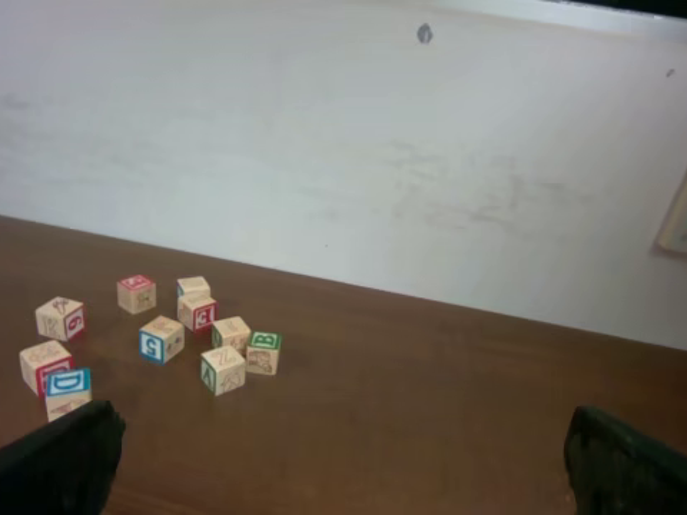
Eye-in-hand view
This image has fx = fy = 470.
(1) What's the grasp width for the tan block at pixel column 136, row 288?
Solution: around 0.04 m
